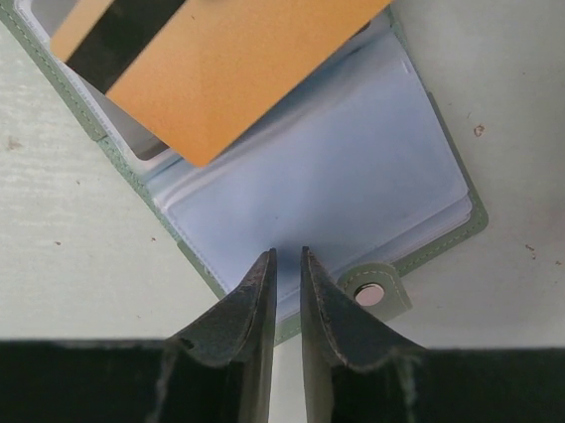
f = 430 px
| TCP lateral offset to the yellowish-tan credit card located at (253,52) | left by 0.8 cm |
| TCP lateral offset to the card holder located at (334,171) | right by 1.6 cm |
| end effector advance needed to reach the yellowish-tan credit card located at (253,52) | 2.2 cm |
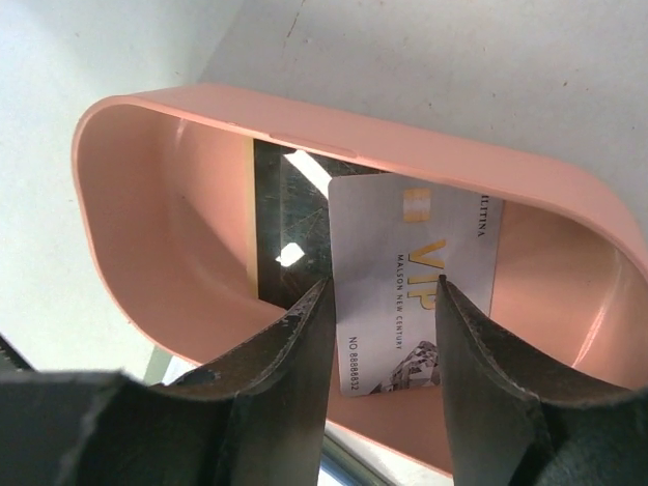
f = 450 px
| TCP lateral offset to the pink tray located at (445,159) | right by 1.6 cm |
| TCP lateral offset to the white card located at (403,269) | right by 0.6 cm |
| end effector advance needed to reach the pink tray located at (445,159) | 0.8 cm |
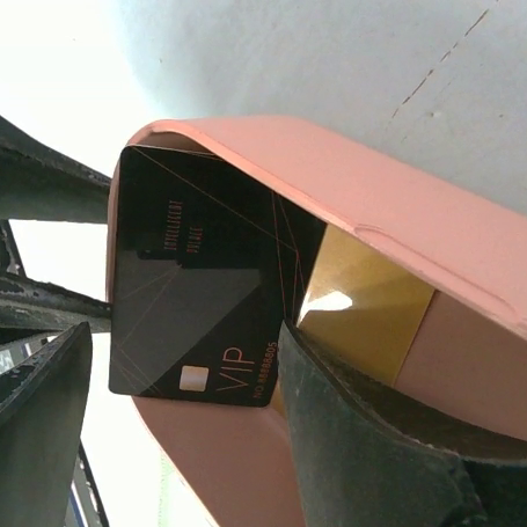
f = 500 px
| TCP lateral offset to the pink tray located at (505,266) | right by 4.8 cm |
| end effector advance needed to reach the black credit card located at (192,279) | 0.6 cm |
